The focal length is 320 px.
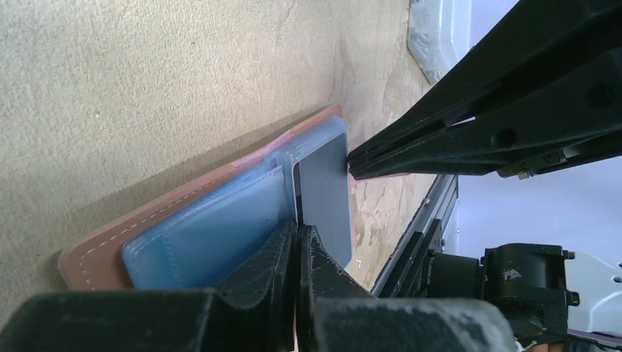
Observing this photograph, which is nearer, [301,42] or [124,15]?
[124,15]

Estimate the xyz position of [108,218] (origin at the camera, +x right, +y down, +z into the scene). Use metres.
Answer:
(-0.061, 0.012, 0.093)

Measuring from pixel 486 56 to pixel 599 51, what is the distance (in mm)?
33

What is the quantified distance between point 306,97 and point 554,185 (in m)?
0.576

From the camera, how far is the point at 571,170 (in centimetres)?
53.6

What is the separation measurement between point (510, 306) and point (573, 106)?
293 mm

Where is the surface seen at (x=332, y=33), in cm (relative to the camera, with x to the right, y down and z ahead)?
(1.1, -9.1, 20.0)

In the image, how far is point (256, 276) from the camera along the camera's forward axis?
0.272ft

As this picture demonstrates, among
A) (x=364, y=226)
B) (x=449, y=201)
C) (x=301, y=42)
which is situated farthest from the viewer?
(x=449, y=201)

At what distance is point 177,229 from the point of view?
0.333ft

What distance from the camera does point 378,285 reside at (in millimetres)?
289

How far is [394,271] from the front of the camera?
1.095 feet

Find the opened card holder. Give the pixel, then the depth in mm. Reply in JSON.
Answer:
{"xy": [198, 227], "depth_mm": 108}

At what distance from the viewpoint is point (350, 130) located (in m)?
0.229

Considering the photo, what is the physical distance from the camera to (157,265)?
0.317ft

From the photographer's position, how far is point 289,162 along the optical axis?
0.463 ft

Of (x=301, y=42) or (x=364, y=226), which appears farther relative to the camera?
(x=364, y=226)

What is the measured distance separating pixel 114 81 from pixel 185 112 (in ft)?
0.081
